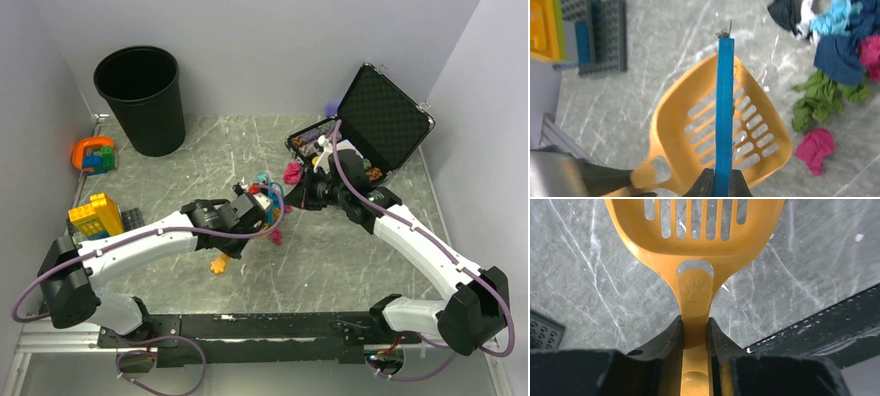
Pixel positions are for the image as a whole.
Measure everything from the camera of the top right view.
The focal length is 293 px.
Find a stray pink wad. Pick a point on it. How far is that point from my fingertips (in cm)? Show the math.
Where the fingertips would meet: pixel (723, 175), depth ≈ 14.9 cm
Stray pink wad: pixel (815, 149), depth ≈ 29.6 cm
Ahead = object depth − fingertip depth = 29.6 − 14.9 = 14.7 cm
Right of the fingertips ≈ 8.8 cm
Down from the fingertips ≈ -0.7 cm
Distance = √(ahead² + right² + down²) = √(14.7² + 8.8² + (-0.7)²) = 17.1 cm
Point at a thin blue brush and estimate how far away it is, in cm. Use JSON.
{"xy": [724, 99], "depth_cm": 14.5}
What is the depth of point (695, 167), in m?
0.274
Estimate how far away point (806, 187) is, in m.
0.321
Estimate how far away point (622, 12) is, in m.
0.497
